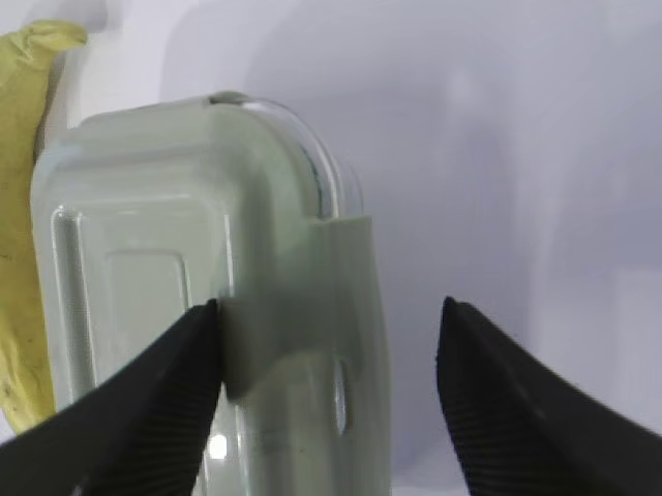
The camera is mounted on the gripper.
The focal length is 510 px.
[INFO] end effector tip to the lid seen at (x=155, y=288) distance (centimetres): 4.6
